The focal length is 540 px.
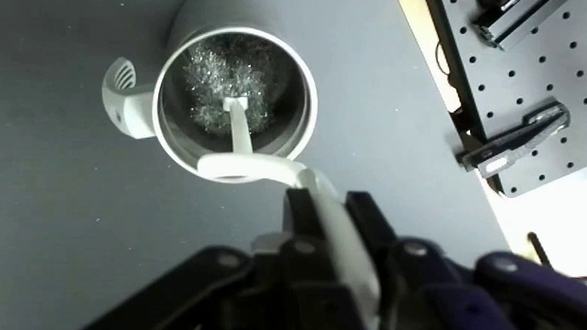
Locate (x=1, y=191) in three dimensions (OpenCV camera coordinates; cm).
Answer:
(-29.1, 2.6, 51.0)

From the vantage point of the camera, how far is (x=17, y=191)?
0.512m

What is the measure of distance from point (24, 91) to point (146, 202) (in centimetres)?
15.8

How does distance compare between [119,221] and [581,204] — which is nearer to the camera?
[119,221]

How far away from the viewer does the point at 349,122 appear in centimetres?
53.5

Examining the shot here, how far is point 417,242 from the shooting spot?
136mm

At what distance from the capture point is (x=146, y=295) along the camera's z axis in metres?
0.105

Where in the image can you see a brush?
(255, 166)

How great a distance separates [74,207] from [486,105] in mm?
421

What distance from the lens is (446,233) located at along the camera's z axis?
0.597 metres

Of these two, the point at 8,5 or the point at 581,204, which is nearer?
the point at 8,5

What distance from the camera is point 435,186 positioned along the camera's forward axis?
1.885 feet

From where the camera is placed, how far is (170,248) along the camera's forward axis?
0.559 meters

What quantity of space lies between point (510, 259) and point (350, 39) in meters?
0.401

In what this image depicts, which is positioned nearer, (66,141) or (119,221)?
(66,141)

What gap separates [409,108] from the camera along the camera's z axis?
1.770 ft

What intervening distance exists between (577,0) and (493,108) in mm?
118

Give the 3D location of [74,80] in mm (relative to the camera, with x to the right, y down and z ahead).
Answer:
(-203, -79, 481)
